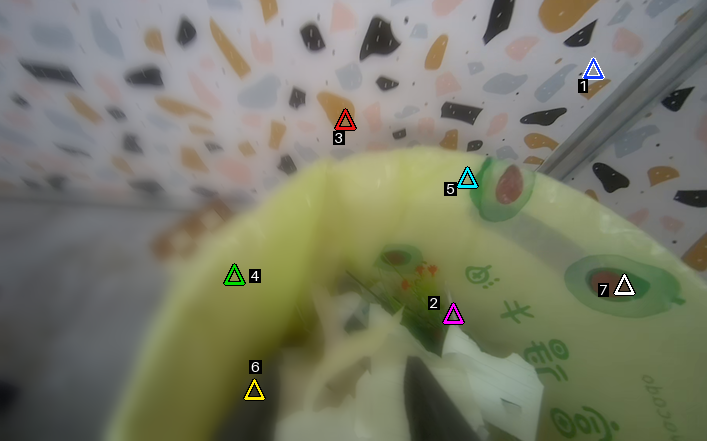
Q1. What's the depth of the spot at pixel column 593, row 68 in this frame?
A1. approximately 11.7 inches

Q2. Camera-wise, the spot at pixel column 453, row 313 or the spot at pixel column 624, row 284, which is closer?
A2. the spot at pixel column 624, row 284

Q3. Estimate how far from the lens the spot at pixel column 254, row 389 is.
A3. approximately 3.0 inches

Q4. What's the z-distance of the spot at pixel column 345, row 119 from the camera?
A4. approximately 13.9 inches

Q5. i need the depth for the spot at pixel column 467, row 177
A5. approximately 6.4 inches

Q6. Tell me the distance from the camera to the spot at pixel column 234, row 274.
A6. approximately 4.5 inches

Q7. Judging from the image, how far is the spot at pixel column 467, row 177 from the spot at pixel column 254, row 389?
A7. approximately 5.9 inches

